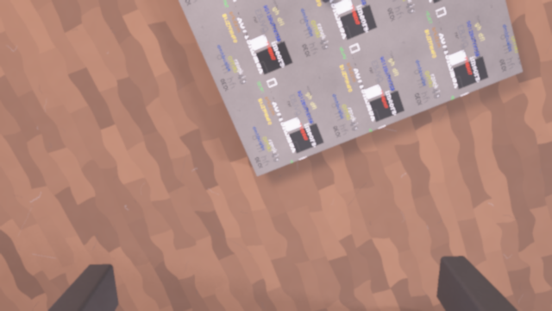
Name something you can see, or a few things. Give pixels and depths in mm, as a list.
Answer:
- book (344,65): 300 mm

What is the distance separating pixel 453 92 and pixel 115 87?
0.257m

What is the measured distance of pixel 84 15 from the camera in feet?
0.999

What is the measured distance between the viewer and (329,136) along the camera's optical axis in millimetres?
314

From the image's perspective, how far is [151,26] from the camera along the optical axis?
307mm

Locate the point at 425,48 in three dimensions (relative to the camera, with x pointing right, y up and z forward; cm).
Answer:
(10.8, 7.7, 29.7)

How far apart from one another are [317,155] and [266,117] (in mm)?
55

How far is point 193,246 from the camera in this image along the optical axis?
0.356m

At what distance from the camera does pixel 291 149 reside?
31.7 centimetres

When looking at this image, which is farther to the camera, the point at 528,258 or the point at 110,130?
the point at 528,258

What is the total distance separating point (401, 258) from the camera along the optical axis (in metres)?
0.360

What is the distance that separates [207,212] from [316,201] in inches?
3.66

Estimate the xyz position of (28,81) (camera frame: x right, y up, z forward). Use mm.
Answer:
(-192, 57, 317)

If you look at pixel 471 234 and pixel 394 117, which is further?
pixel 471 234

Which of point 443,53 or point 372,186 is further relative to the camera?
point 372,186

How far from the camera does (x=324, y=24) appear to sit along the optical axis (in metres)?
0.292

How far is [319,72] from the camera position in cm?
30.1

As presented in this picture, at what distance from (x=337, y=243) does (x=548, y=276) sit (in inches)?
7.56
